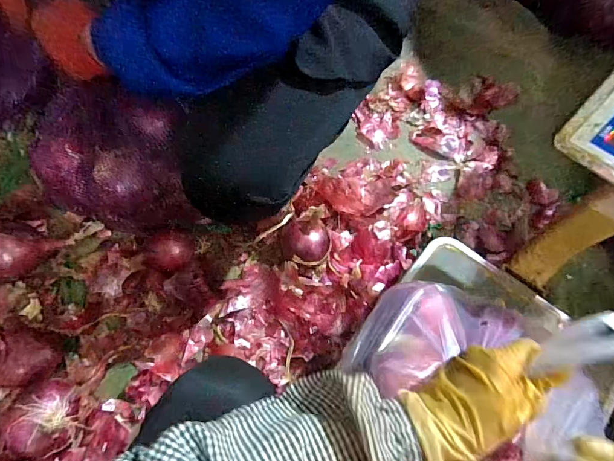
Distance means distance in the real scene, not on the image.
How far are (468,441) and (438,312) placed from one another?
0.509 ft

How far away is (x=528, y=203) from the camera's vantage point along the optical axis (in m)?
0.681

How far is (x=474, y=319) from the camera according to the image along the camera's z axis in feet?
1.369

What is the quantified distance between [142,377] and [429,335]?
432 mm

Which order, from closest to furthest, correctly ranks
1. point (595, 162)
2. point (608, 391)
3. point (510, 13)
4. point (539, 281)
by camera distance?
point (595, 162)
point (608, 391)
point (539, 281)
point (510, 13)

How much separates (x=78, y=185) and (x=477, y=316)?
53.9cm

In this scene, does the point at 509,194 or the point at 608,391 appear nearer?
the point at 608,391

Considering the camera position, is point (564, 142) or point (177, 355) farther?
point (177, 355)

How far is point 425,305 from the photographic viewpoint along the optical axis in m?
0.400

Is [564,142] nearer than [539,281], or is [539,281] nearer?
[564,142]

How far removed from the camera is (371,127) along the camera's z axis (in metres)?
0.757

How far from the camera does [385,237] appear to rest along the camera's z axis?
650 millimetres

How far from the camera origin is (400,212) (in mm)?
673

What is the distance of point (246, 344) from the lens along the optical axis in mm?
574

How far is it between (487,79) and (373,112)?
0.860 ft

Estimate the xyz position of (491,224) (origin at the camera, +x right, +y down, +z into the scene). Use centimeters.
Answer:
(33.2, -1.1, 66.4)

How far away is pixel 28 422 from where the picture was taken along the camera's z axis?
464 mm

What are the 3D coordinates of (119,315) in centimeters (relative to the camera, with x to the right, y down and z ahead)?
(-30.9, 14.0, 60.4)

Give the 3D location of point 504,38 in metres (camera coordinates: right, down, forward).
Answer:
(0.443, -0.428, 0.832)

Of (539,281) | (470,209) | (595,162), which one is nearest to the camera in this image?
(595,162)

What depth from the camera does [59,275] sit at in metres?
0.628

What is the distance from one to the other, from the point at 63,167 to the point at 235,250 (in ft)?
0.918

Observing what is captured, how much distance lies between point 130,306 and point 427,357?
0.479 meters
